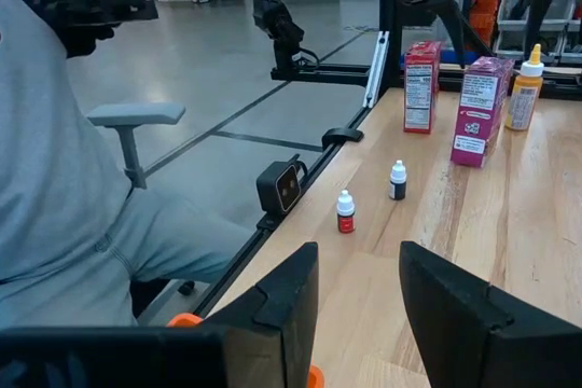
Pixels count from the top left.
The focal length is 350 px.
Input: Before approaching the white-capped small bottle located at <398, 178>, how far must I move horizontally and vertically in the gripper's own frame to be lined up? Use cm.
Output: The alignment correction needed for the white-capped small bottle located at <398, 178> in the gripper frame is 7.4 cm right and 6.5 cm down.
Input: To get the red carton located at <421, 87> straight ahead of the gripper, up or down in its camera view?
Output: For the fingers to point right at the red carton located at <421, 87>, the wrist-cam view says move up.
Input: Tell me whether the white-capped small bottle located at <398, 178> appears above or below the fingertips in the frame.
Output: In the frame, the white-capped small bottle located at <398, 178> is above the fingertips.
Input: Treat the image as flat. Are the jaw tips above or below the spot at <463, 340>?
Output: The jaw tips appear above the spot at <463, 340> in the image.
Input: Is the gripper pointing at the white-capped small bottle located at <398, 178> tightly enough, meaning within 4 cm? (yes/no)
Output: No
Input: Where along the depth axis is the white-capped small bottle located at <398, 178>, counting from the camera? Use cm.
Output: The camera sees the white-capped small bottle located at <398, 178> at a depth of 39.7 cm.
